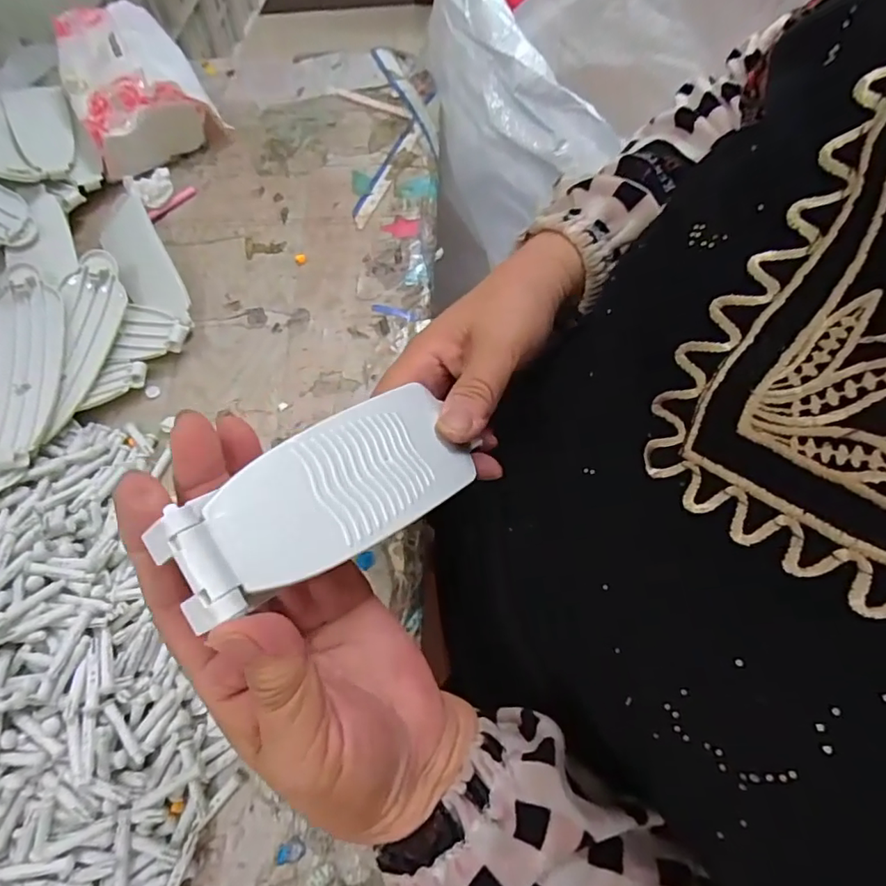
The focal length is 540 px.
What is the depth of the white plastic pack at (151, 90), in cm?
47.4
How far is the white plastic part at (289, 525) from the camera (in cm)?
19.6
